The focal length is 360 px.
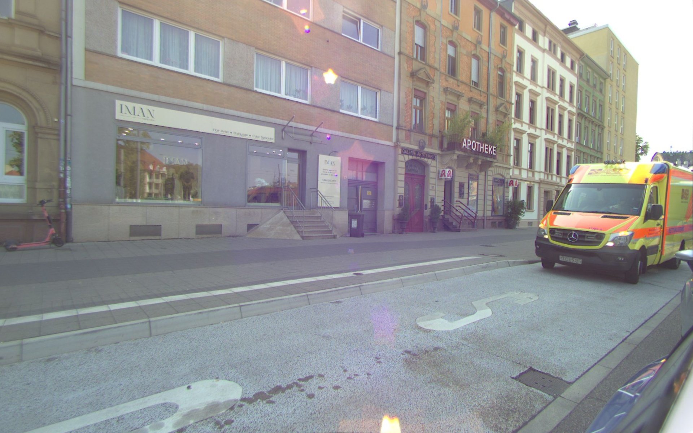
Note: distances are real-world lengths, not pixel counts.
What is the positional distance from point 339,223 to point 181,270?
391 inches

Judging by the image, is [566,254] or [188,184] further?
[188,184]

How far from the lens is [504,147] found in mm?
26265

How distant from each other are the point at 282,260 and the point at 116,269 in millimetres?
3299

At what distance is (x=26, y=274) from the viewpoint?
6.15 m

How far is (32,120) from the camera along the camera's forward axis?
9794 millimetres

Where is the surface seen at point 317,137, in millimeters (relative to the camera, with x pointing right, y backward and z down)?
(-1061, -15617, -3141)

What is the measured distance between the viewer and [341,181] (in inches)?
654

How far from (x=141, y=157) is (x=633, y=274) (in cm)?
1804

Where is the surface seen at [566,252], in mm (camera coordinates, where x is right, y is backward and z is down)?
(4924, -7857, 853)

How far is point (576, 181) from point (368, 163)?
411 inches

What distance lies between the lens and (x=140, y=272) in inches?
259

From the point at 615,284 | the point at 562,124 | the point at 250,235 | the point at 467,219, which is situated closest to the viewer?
the point at 615,284

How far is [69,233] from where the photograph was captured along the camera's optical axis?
1011cm

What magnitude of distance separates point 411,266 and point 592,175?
5406mm

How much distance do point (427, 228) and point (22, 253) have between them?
1744cm

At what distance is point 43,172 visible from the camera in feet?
32.3

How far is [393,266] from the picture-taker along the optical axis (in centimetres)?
737

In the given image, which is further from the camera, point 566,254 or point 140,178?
point 140,178

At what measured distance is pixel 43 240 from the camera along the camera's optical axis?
897 centimetres

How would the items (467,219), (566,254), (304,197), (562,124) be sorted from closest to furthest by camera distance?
(566,254) < (304,197) < (467,219) < (562,124)

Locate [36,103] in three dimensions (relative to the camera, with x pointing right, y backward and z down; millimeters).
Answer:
(-8250, -9690, -2824)

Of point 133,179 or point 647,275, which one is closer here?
point 647,275
